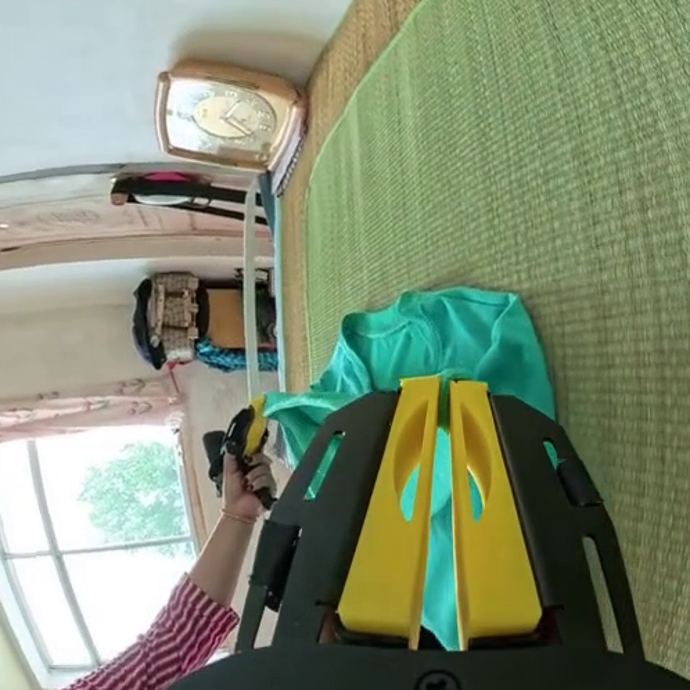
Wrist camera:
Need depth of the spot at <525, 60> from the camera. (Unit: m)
0.240 m
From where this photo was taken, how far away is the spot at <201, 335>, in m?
2.336 m
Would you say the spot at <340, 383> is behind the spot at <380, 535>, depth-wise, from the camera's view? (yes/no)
yes
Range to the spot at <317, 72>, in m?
0.765 m
